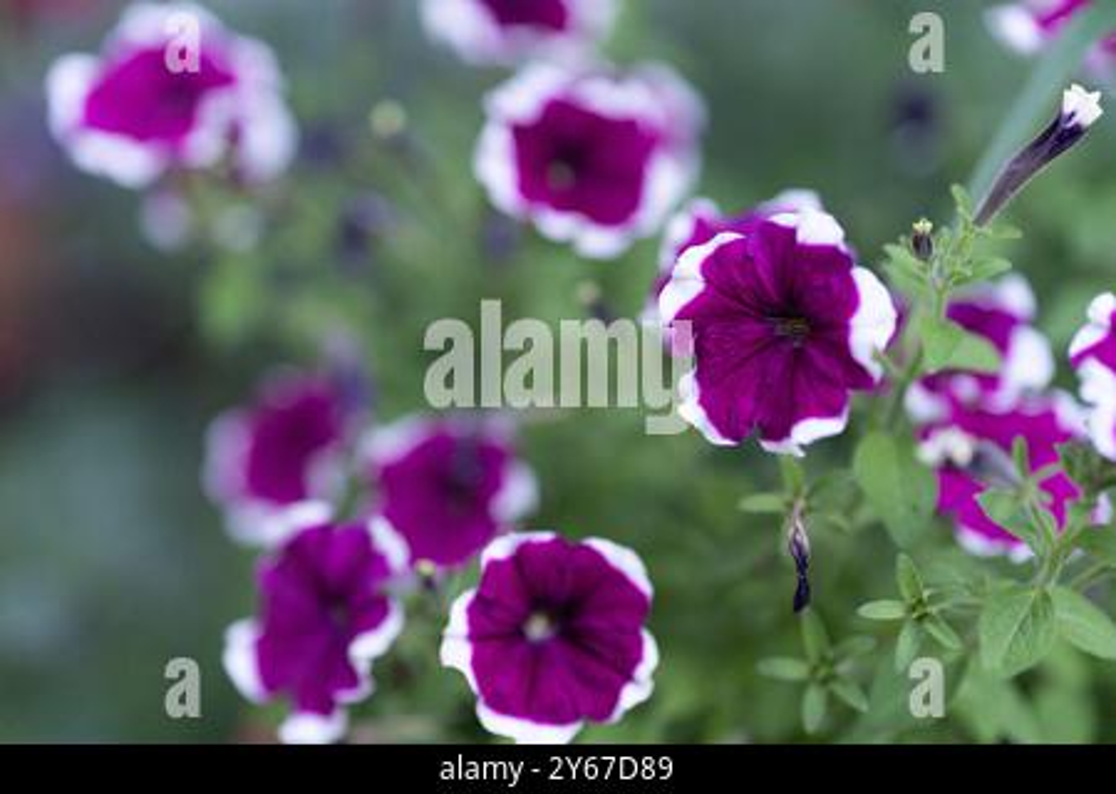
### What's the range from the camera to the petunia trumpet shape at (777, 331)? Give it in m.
The distance from the camera to the petunia trumpet shape at (777, 331) is 0.475 metres.

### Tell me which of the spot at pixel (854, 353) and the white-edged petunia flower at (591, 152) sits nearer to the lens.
Comparing the spot at pixel (854, 353) with the white-edged petunia flower at (591, 152), the nearer to the camera is the spot at pixel (854, 353).

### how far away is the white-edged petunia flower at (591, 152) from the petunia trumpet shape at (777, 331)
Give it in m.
The distance of the petunia trumpet shape at (777, 331) from the white-edged petunia flower at (591, 152) is about 0.142 metres.

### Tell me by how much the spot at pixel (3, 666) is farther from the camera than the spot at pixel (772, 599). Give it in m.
Seen from the camera, the spot at pixel (3, 666) lies further off than the spot at pixel (772, 599) by about 0.182 metres.

